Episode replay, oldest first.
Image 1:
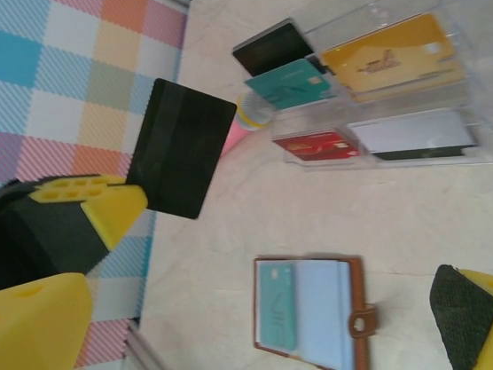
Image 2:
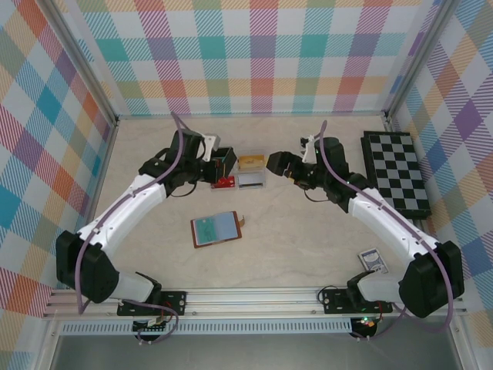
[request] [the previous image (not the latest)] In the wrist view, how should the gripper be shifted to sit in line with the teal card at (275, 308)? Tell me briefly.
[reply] Move the gripper 0.017 m right and 0.250 m down.
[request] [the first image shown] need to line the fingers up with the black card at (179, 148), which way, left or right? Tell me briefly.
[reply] Looks like left.
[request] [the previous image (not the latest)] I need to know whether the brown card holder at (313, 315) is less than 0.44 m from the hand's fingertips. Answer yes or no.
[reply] yes
